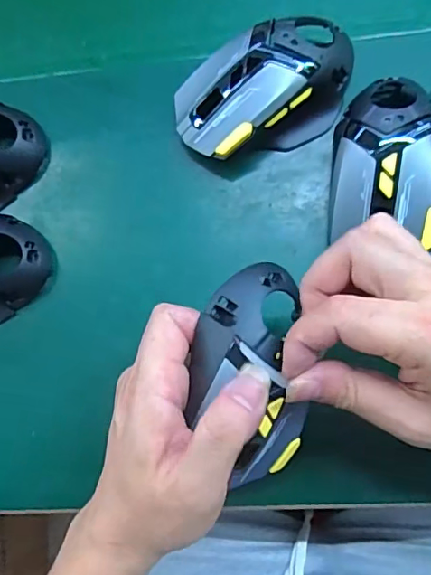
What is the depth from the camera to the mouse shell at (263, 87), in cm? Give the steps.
Edge pixels: (173, 95), (344, 94)
Actual span across the view ~ 10.9 cm
Span in the image = sqrt((344 - 173)**2 + (95 - 94)**2) = 171 px
Focal length ~ 530 px
Distance = focal length * actual span / span in the image = 530 * 10.9 / 171 = 33.8 cm
